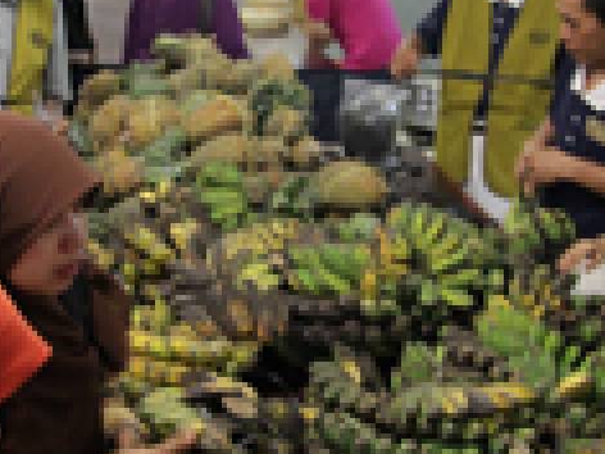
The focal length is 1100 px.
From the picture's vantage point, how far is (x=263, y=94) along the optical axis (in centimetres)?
386

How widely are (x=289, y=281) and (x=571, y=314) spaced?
626 millimetres

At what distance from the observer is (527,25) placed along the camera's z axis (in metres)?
4.16

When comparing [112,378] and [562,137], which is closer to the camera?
[112,378]

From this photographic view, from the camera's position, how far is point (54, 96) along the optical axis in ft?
12.2

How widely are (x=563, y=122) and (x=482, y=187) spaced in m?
1.63

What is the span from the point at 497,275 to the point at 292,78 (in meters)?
1.78

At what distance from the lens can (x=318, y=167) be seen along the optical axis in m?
3.49

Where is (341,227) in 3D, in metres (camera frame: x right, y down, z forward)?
(0.10, 0.00, 2.73)

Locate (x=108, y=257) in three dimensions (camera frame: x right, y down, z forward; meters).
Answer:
(-0.48, 0.07, 2.69)

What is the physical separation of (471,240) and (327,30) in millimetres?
2987

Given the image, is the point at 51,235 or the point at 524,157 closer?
the point at 51,235

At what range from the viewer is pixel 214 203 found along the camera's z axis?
303cm

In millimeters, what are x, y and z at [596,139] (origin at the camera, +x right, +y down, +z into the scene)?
(895, -268, 3392)

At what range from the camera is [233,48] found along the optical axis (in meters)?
4.66

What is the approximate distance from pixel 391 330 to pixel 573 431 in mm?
455

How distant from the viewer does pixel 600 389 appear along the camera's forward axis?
220 cm

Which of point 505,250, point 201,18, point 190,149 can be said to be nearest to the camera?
point 505,250

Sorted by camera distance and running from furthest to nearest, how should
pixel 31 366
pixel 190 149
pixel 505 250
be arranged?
1. pixel 190 149
2. pixel 505 250
3. pixel 31 366

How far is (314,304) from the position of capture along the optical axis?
236 cm

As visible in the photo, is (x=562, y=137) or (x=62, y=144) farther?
(x=562, y=137)

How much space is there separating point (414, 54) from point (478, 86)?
0.30 metres

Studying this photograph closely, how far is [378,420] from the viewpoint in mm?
2081
